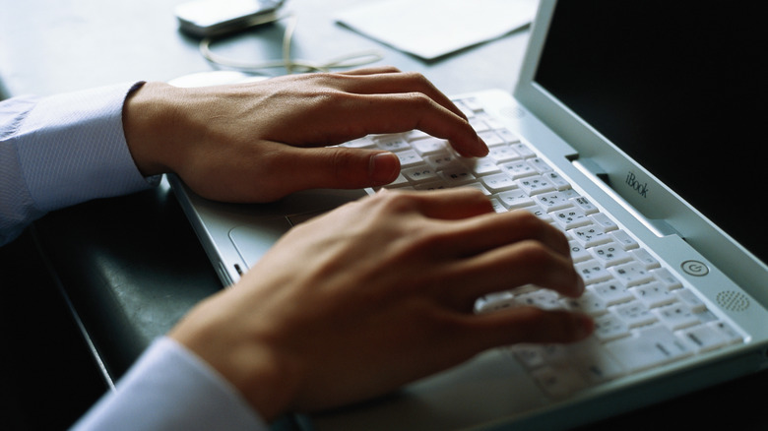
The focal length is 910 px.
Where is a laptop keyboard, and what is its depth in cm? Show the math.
Pixel: (598, 255)
Opposite edges: (412, 131), (680, 358)
Span in the image = √((680 − 412)² + (358 − 131)²) = 351 px
Real span ≈ 19.0 cm
Distance = focal length × real span ÷ span in the image = 910 × 19.0 ÷ 351 = 49.3 cm
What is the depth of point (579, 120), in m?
0.612
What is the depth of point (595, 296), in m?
0.475
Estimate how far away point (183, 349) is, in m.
0.404
